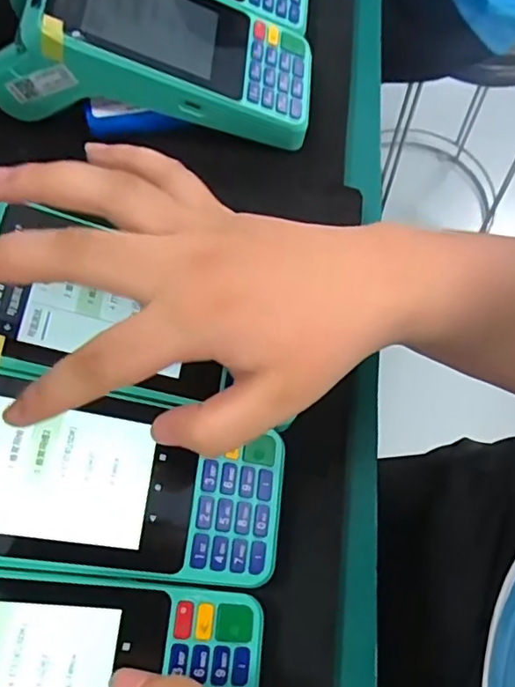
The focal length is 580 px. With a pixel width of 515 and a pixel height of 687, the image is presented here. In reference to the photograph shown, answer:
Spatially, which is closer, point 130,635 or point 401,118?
point 130,635

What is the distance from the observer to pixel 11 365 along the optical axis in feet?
0.777

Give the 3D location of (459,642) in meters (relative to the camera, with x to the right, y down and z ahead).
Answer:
(0.134, 0.198, 0.352)

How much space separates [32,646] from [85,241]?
0.144 m

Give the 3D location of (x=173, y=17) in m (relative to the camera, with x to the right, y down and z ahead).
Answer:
(-0.044, -0.174, 0.346)

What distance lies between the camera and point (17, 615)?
204mm

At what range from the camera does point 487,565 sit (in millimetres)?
381

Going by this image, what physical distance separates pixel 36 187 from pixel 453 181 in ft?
4.943

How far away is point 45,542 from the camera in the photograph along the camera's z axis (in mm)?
217

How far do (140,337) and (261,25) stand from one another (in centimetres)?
24.6

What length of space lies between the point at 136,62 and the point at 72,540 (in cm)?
23.8

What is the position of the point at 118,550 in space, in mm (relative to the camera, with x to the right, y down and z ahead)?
(-54, 82, 223)

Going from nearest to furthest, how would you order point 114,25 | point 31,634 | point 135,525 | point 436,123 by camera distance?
point 31,634, point 135,525, point 114,25, point 436,123

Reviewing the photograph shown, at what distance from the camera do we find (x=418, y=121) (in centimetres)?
147.3

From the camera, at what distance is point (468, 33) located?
2.653 ft

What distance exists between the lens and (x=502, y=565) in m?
0.377

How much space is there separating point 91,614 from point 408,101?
145.4 cm

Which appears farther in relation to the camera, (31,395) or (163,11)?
(163,11)

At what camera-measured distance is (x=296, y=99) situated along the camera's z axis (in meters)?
0.353

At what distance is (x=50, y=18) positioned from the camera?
0.311 m

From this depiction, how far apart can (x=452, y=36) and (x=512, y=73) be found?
19.1cm

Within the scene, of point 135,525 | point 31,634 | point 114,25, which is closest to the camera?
point 31,634

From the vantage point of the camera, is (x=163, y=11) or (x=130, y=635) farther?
(x=163, y=11)
